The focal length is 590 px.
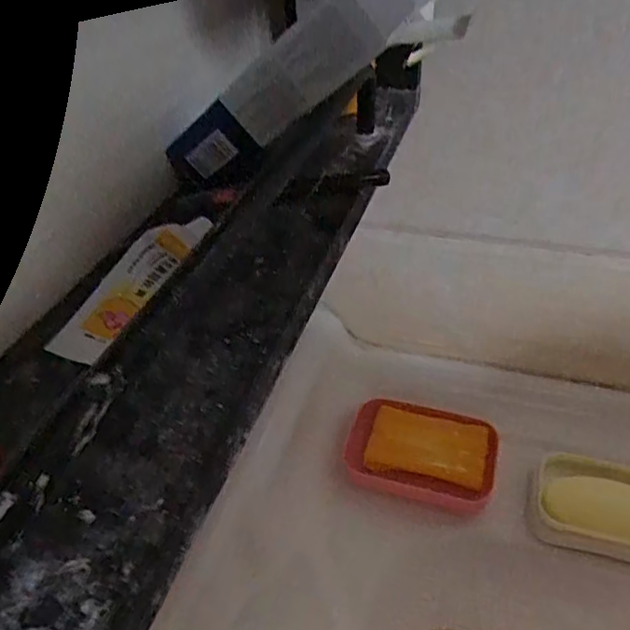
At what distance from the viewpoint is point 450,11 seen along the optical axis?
1.116 ft

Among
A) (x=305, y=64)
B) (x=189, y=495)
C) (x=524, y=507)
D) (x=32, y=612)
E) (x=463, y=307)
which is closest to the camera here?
(x=32, y=612)

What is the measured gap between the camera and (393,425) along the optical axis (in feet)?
1.80

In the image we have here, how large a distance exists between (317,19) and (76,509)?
0.30 meters

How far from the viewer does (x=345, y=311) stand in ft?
1.96

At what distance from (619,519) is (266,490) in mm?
284

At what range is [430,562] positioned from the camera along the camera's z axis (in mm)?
476

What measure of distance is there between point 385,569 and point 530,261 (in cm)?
28.3

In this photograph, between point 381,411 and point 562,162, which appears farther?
point 381,411

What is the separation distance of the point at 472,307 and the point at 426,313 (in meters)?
0.04

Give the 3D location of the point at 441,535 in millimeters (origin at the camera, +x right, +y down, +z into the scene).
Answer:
(104, 182, 484)

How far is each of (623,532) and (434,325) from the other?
0.763ft

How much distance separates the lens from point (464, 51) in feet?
1.25

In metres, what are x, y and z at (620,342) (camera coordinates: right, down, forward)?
(0.271, 0.024, 0.521)

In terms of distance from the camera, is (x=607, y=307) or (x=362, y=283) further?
(x=362, y=283)

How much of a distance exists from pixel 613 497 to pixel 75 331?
44.9cm

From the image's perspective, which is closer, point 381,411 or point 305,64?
point 305,64

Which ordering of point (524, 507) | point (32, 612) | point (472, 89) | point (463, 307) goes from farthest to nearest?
point (463, 307), point (524, 507), point (472, 89), point (32, 612)

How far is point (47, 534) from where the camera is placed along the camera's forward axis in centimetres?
15.9

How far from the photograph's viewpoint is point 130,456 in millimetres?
178

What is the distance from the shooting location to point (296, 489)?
490 mm

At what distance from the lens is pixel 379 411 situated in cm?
55.7

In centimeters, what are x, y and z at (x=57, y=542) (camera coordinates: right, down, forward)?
(-6.9, 6.1, 15.7)
